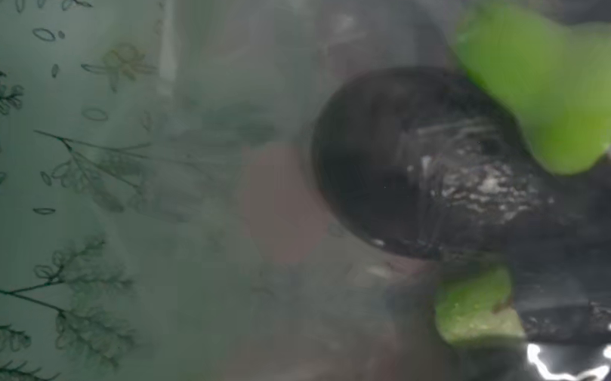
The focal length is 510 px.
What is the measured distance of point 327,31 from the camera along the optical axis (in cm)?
16.5

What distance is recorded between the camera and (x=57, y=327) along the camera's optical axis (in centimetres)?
13.6

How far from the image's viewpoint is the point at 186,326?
0.457 feet

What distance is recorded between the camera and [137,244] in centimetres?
14.4

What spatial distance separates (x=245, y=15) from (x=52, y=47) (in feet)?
0.171

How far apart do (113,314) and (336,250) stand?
0.061 metres

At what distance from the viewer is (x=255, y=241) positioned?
0.147 meters

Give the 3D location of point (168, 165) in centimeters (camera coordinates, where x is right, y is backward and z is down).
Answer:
(-3.6, -15.0, -0.5)

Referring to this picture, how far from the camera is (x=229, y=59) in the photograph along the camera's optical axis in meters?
0.159

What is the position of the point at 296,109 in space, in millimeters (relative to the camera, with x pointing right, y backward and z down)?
(-1, -158, -21)

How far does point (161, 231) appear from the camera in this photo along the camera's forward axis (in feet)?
0.476

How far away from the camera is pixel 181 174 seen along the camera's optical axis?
0.491ft

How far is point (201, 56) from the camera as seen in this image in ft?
0.520

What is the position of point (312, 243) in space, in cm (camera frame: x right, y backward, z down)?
(0.3, -14.8, 1.5)

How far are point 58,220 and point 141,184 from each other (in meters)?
0.022

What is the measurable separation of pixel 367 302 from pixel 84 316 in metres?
0.075
